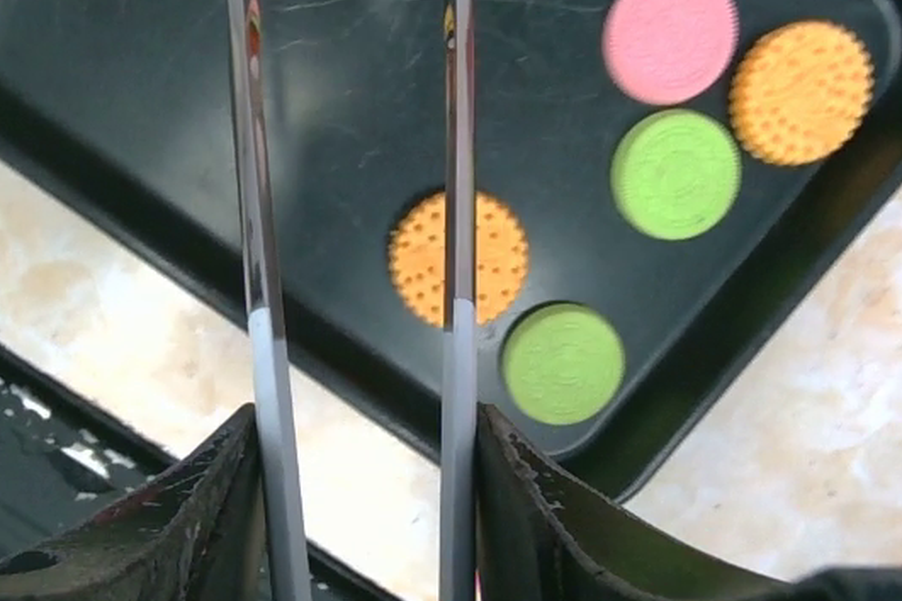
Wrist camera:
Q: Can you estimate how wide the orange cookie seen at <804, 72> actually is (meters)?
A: 0.050 m
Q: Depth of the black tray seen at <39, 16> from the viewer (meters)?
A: 0.232 m
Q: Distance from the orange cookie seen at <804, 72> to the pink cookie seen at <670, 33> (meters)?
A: 0.049 m
